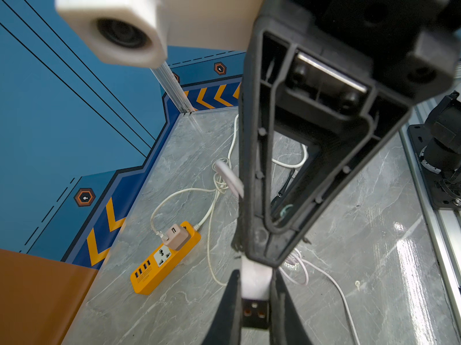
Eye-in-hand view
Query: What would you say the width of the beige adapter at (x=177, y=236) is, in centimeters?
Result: roughly 4.4 centimeters
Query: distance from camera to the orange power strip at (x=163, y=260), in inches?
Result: Estimated at 16.6 inches.
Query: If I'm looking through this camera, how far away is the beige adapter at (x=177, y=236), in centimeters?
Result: I'd estimate 39.8 centimeters.
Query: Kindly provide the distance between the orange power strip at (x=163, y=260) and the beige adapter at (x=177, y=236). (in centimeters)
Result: About 7.4 centimeters.
